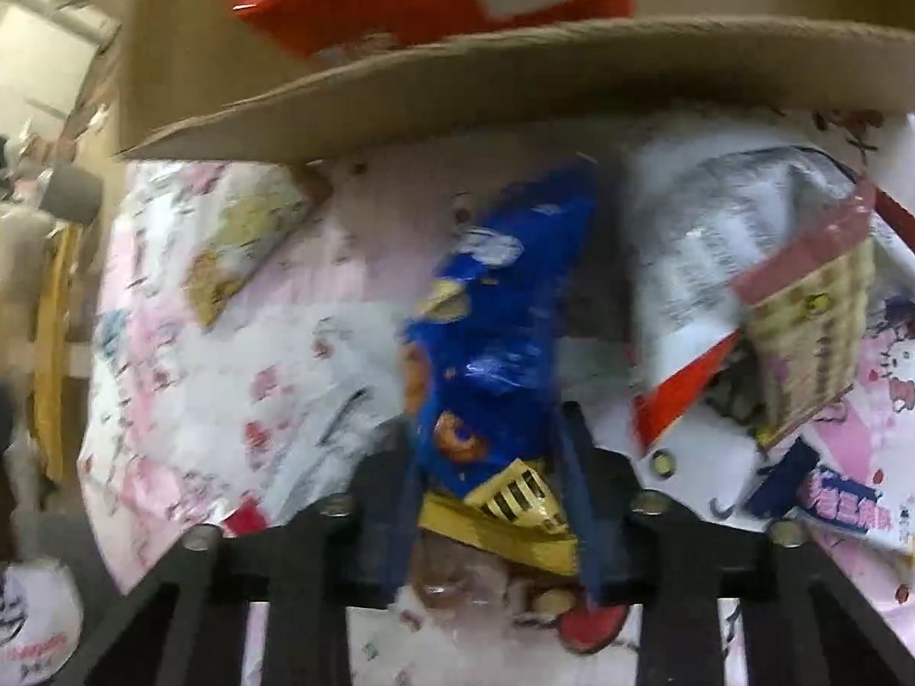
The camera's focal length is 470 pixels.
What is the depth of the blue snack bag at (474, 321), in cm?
10.6
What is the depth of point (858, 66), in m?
0.075
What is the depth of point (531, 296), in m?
0.104
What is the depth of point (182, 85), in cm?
12.5
